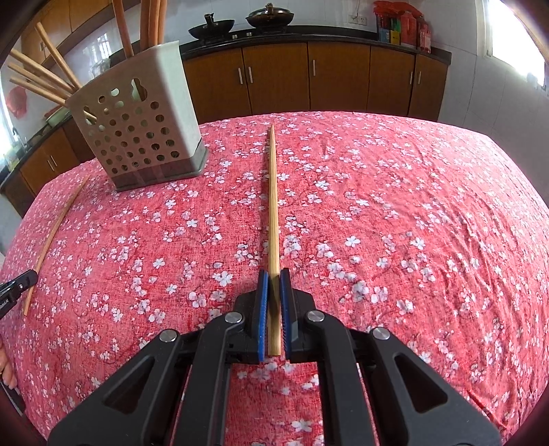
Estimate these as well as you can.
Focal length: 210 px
Could you estimate how much farther pixel (x=322, y=270) is from the camera than pixel (x=309, y=360)? Reply in plain English.
Answer: The additional distance from the camera to pixel (x=322, y=270), beyond pixel (x=309, y=360), is 66 mm.
Locate the holder and estimate the distance from the camera (millimetres).
Answer: (x=144, y=134), 167 mm
Say the depth of pixel (x=375, y=57). Reply in plain English.
Answer: The camera is separated from pixel (x=375, y=57) by 919 mm.
